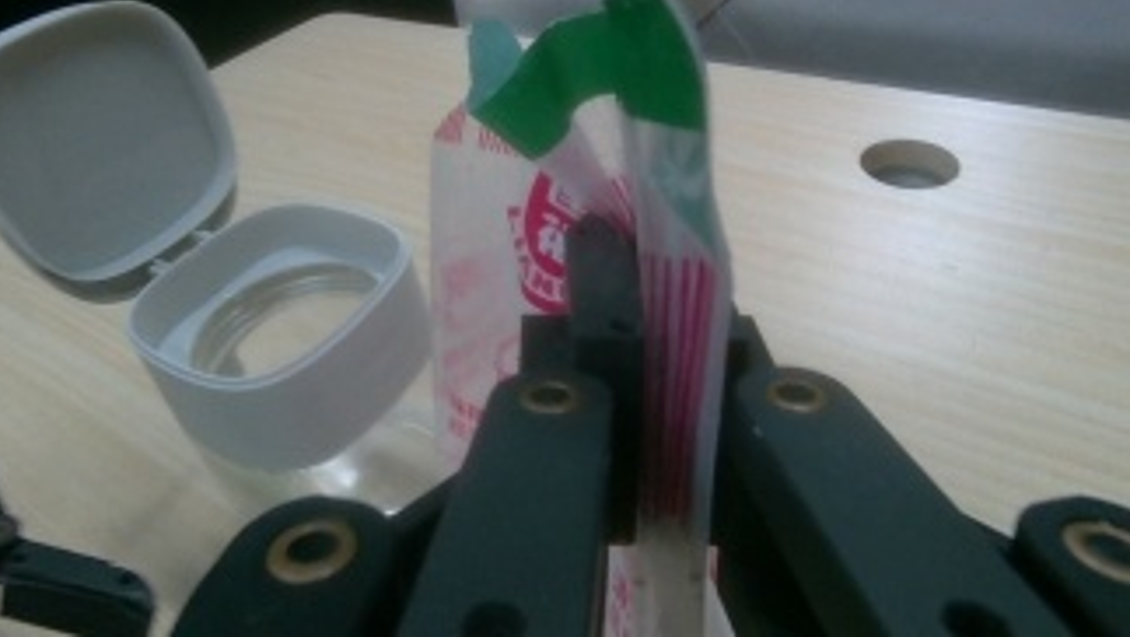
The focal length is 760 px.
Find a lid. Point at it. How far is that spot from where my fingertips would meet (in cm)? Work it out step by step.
Where the fingertips would meet: pixel (615, 261), depth ≈ 11.2 cm
Lid: pixel (75, 106), depth ≈ 21.5 cm
Ahead = object depth - fingertip depth = 21.5 - 11.2 = 10.3 cm
Right of the fingertips ≈ -14.5 cm
Down from the fingertips ≈ -3.8 cm
Straight-line distance = √(ahead² + right² + down²) = √(10.3² + (-14.5)² + (-3.8)²) = 18.2 cm
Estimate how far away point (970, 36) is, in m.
2.039
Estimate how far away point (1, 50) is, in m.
0.195
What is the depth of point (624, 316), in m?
0.083
